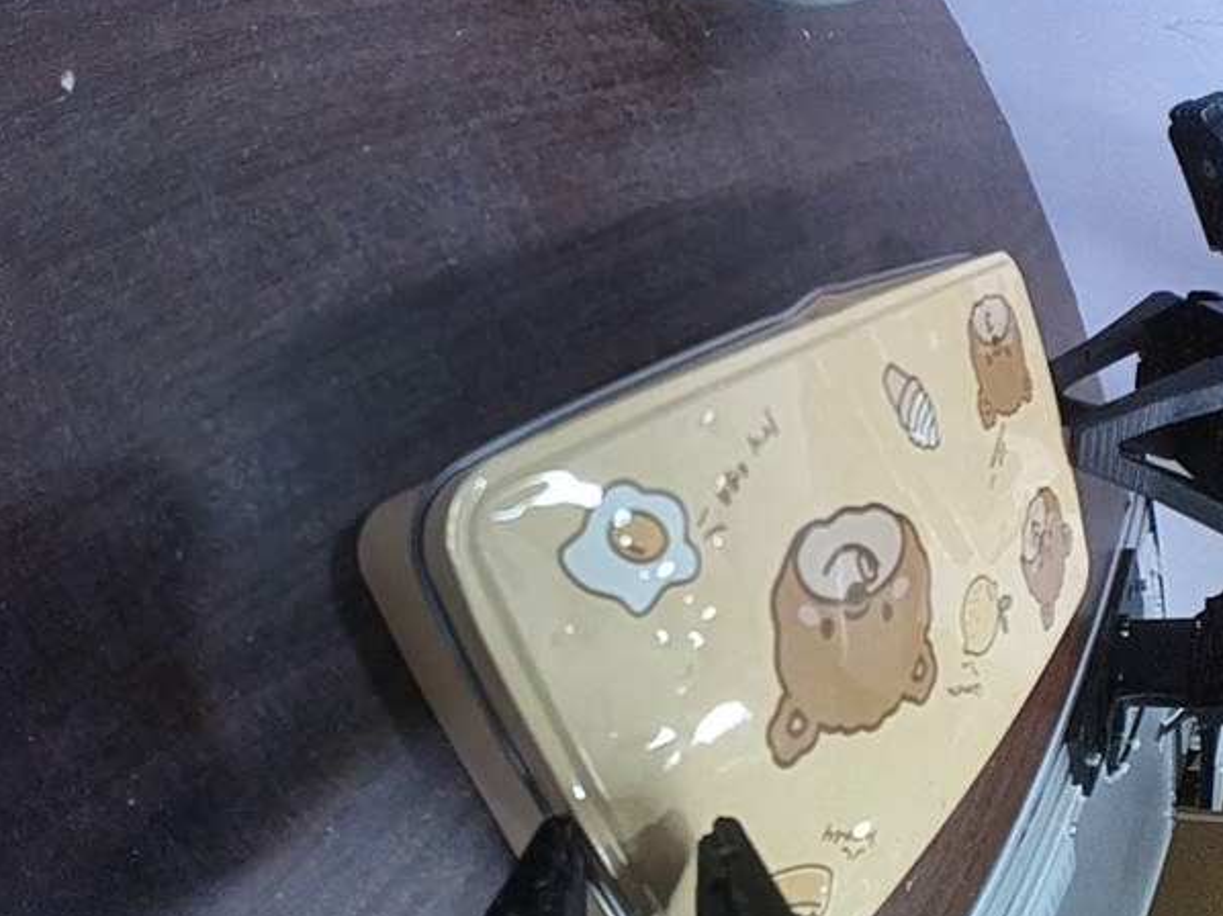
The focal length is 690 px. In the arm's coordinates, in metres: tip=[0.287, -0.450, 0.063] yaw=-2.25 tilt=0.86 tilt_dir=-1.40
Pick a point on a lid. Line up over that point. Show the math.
Lid: at (765, 591)
Spot straight below the gripper: (642, 847)
Gap right in the image ~ 0.022 m
Gap up in the image ~ 0.040 m
Image right, in the arm's axes = (cos(yaw), sin(yaw)) = (cos(-2.25), sin(-2.25)) = (-0.628, -0.778)
Image up, in the arm's axes = (-sin(yaw), cos(yaw)) = (0.778, -0.628)
Move = gap right * image right + gap up * image up = 0.022 * (-0.628, -0.778) + 0.040 * (0.778, -0.628) = (0.017, -0.042) m
Goal = tip + move = (0.287, -0.450) + (0.017, -0.042) = (0.304, -0.492) m
Distance to move = sqrt(0.017**2 + (-0.042)**2) = 0.045 m
Already lined up (within 0.02 m)? 0.045 >= 0.02, so no
